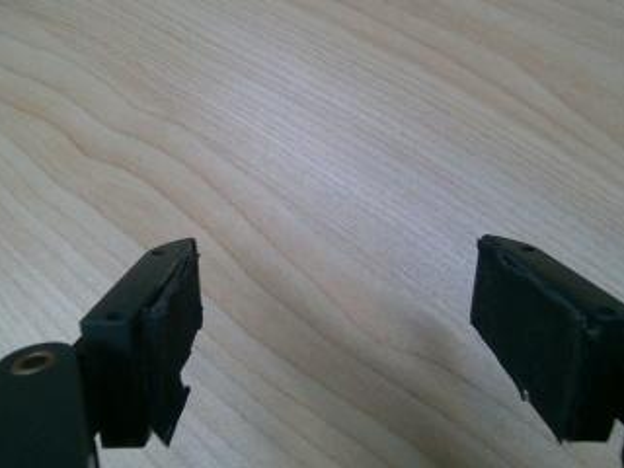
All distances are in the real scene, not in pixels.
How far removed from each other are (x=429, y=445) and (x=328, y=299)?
0.049 meters

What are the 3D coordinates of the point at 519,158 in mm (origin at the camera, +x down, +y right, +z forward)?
(-25, 70, 144)

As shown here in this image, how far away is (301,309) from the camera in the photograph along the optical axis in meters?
0.133

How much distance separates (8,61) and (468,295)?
223mm

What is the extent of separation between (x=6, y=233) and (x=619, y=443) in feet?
0.645

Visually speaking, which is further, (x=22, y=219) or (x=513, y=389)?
(x=22, y=219)

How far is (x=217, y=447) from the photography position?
0.120m

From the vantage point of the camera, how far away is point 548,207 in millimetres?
137

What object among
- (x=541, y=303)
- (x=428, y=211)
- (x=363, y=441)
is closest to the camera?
(x=541, y=303)

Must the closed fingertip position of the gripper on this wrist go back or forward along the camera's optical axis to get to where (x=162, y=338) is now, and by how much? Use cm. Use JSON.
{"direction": "back", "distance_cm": 4.2}

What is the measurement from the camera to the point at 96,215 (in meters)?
0.154

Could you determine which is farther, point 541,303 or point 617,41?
point 617,41

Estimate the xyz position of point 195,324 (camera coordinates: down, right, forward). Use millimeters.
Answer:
(20, -26, 93)

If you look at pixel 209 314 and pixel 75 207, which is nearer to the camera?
pixel 209 314

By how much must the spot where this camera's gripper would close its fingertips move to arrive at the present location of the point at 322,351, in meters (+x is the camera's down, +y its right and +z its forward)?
(0.029, -0.003, 0.014)

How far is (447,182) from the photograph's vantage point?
0.144 meters

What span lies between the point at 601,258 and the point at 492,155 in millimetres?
46

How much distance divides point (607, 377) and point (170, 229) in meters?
0.129

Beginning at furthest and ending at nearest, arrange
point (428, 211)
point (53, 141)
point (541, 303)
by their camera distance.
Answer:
point (53, 141), point (428, 211), point (541, 303)

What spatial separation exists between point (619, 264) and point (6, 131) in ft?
0.763

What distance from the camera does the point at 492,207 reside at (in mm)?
139

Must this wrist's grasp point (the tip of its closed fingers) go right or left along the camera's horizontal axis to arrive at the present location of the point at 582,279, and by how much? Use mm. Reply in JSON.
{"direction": "right", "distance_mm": 41}

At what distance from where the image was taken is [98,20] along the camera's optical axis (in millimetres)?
197

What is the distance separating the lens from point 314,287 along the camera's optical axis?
0.135 m

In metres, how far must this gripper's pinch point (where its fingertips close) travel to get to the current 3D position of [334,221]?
0.032

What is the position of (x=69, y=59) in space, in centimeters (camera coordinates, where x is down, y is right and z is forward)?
(-7.9, -11.0, 18.9)

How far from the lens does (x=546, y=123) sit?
148 millimetres
